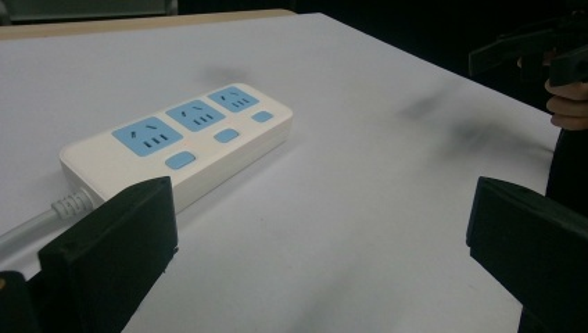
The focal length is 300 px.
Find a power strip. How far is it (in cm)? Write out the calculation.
Pixel: (193, 143)
Endpoints: (86, 192), (291, 115)
Size in pixels = sqrt((291 - 86)**2 + (192 - 115)**2) = 219 px
Real size ~ 15.9 cm
Depth = focal length * real size / size in pixels = 300 * 15.9 / 219 = 21.8 cm
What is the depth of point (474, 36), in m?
0.618
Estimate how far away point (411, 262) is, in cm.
20.4
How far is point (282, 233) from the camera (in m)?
0.200
